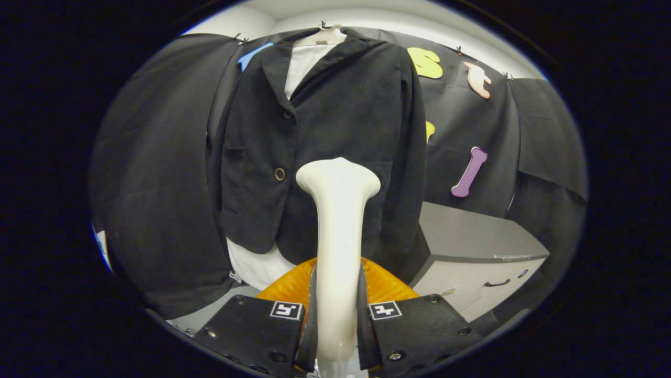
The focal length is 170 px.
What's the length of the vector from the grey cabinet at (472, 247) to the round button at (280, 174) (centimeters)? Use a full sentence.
The real-world distance between the grey cabinet at (472, 247) and the round button at (280, 174) is approximately 39.8 centimetres.

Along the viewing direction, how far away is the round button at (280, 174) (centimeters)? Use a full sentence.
The round button at (280, 174) is at a depth of 28.7 centimetres.

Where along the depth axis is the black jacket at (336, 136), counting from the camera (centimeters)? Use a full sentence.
From the lens, the black jacket at (336, 136) is about 26.6 centimetres away.

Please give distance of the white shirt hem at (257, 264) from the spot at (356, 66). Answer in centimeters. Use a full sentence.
The distance of the white shirt hem at (257, 264) from the spot at (356, 66) is about 52.1 centimetres.

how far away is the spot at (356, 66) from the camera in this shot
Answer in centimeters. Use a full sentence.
As far as I can tell, the spot at (356, 66) is 23.2 centimetres from the camera.

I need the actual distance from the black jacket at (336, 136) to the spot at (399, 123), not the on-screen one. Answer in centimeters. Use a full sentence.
The segment joining the black jacket at (336, 136) and the spot at (399, 123) has a length of 11.6 centimetres.

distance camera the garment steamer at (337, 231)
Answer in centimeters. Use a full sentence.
In camera coordinates, the garment steamer at (337, 231) has a depth of 12.3 centimetres.

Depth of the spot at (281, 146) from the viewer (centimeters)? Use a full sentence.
The z-distance from the camera to the spot at (281, 146) is 28.3 centimetres.

